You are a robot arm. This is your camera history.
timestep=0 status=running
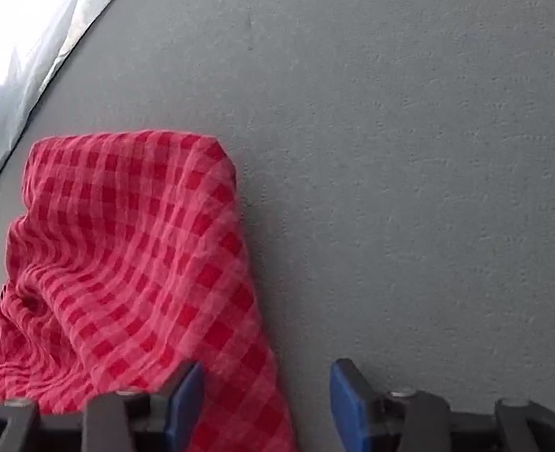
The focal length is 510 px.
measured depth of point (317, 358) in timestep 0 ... 163 mm
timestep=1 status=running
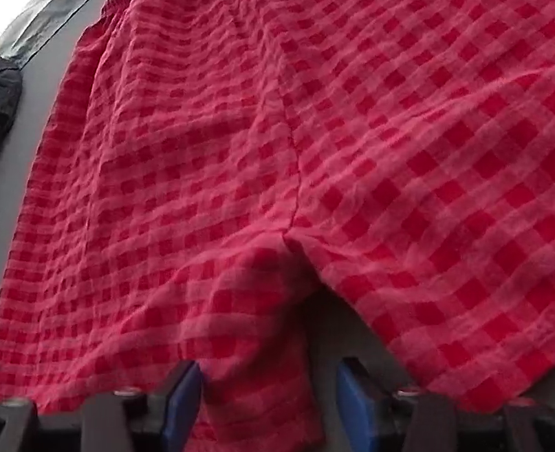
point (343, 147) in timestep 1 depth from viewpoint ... 194 mm
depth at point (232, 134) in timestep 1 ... 240 mm
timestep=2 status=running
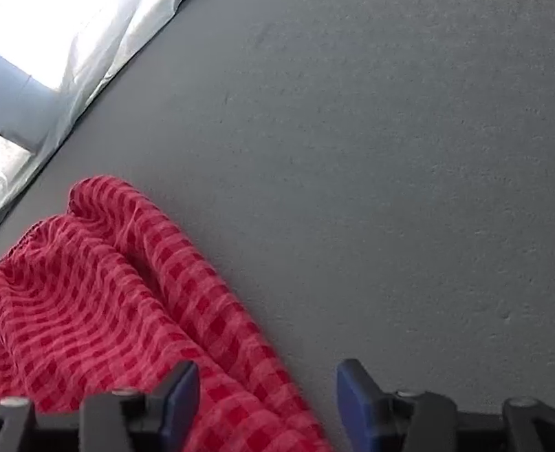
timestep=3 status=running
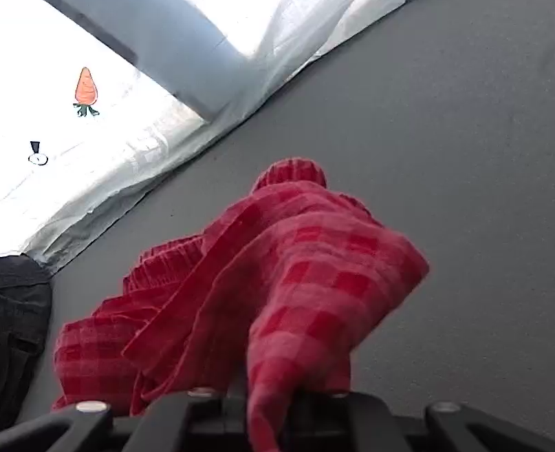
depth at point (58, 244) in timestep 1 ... 298 mm
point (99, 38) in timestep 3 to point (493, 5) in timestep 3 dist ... 358 mm
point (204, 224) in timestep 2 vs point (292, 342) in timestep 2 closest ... point (292, 342) in timestep 2
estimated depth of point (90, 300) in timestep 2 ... 259 mm
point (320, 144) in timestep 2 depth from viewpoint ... 249 mm
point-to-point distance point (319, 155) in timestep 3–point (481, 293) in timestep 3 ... 192 mm
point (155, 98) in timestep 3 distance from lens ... 521 mm
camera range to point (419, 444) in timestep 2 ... 73 mm
